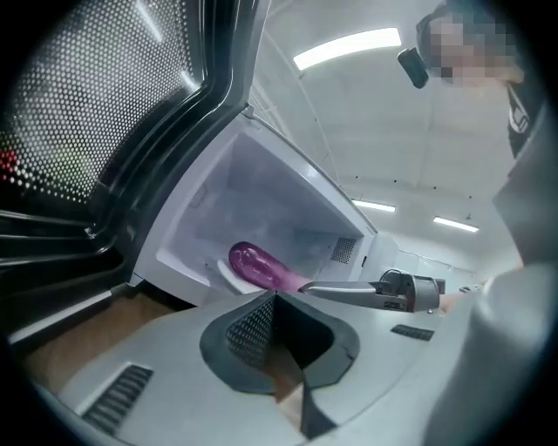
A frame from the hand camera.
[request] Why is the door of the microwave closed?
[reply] The door is actually open.
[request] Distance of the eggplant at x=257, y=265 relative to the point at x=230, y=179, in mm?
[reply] approx 235 mm
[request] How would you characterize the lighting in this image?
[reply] The scene is brightly lit by white ceiling lights.
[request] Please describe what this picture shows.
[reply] A wide-angle view shows a microwave with its door open and a purple eggplant-like object at its opening, with parts of a gripper in the foreground and a person with a blurred face at the upper right.
